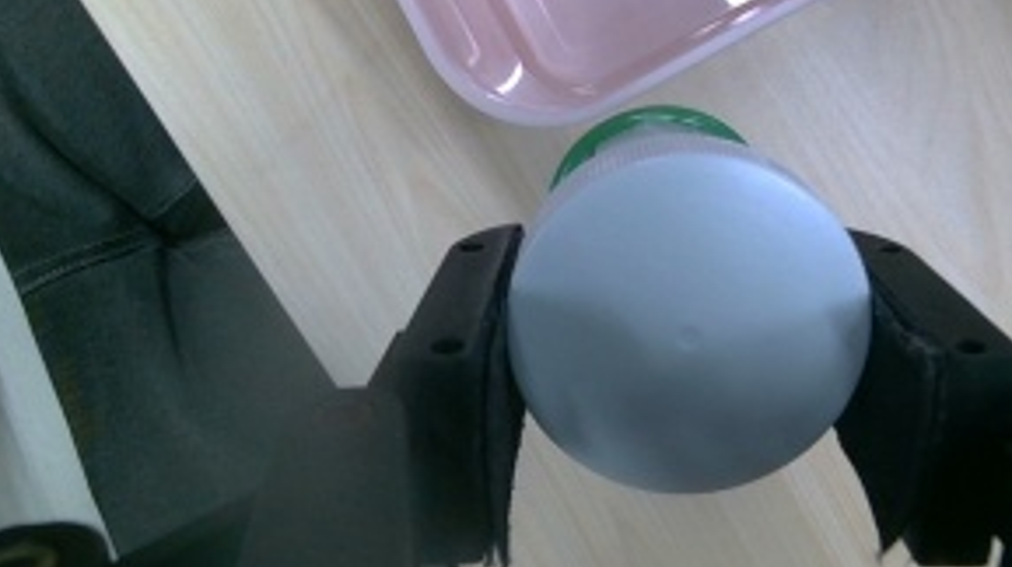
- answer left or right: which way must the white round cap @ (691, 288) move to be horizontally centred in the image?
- left
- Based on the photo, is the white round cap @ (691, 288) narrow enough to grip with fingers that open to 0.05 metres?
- yes
